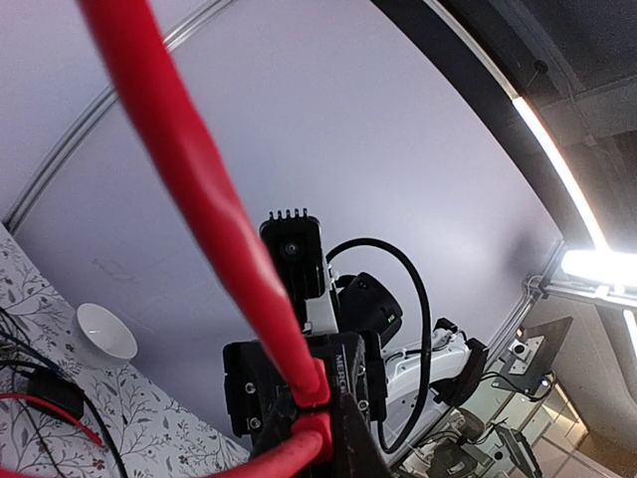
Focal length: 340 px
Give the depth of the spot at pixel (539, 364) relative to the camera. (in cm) 64.1 cm
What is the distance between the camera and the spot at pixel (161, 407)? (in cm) 50.0 cm
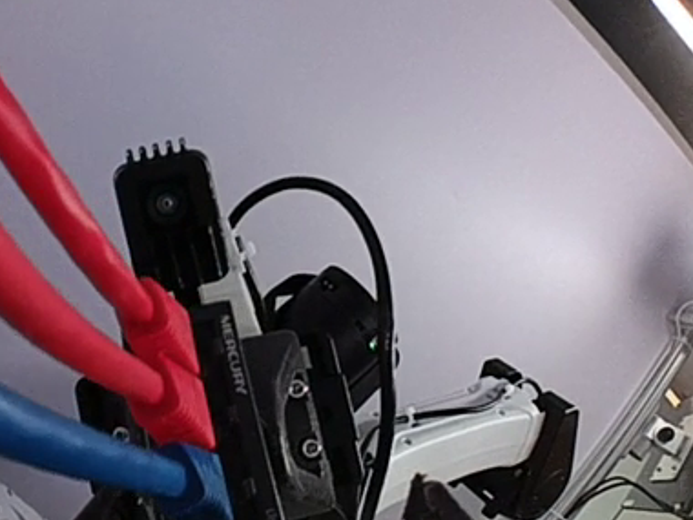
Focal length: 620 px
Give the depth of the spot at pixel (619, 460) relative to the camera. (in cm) 82.1 cm
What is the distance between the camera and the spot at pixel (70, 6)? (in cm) 64.3 cm
